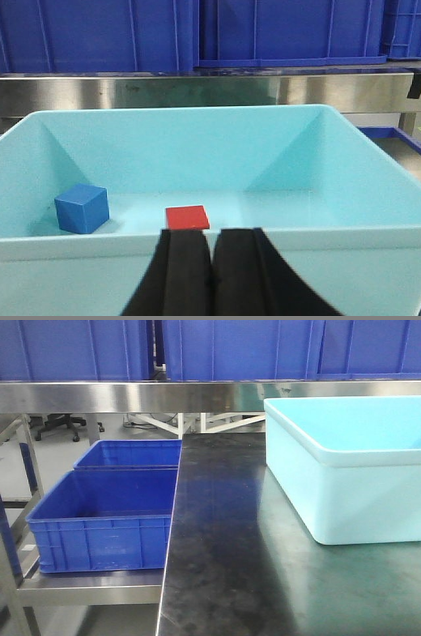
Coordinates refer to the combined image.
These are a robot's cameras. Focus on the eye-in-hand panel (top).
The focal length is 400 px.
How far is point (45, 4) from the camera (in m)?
0.603
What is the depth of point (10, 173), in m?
0.355
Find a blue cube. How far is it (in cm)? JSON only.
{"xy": [81, 207], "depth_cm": 36.4}
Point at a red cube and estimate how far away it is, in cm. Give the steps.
Location: (187, 218)
Edges: (166, 217), (207, 217)
Apparent span = 207 - 166 = 41 px
Actual span ~ 3.6 cm
Depth = focal length * actual span / apparent span = 400 * 3.6 / 41 = 35.1 cm
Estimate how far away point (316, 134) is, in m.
0.435
